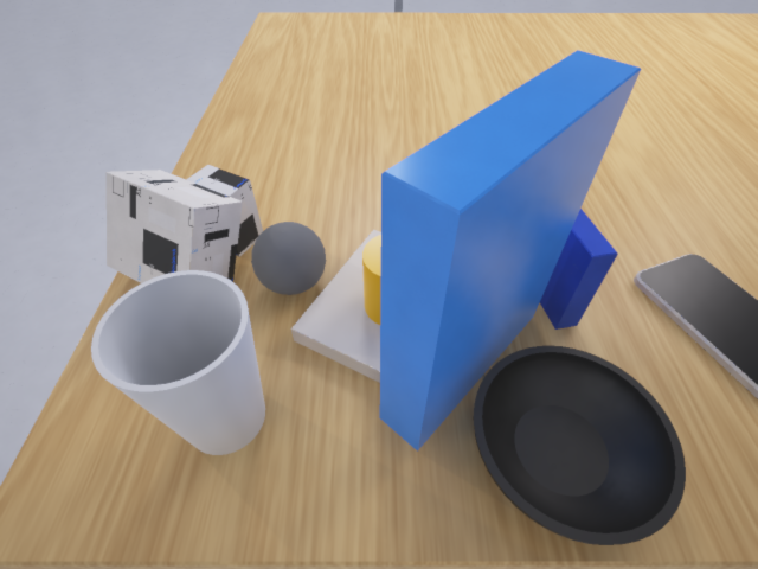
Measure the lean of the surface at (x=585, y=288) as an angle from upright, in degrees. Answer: about 0°
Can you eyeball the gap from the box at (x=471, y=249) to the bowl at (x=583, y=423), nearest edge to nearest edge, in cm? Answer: about 0.7 cm
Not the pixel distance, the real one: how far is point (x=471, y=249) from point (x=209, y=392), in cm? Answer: about 13.7 cm
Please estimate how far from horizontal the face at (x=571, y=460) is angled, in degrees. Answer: about 0°
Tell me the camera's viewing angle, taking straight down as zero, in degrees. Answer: about 42°
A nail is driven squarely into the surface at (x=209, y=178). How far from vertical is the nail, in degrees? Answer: about 0°
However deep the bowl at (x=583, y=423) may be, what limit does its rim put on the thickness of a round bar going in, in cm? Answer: about 10.3 cm
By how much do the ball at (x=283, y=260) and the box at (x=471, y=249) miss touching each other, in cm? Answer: about 10.3 cm
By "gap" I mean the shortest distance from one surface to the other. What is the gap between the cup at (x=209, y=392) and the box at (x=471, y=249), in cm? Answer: about 6.4 cm
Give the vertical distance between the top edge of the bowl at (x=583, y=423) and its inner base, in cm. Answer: about 2.5 cm
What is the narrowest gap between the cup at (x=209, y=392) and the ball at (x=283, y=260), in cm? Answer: about 6.3 cm
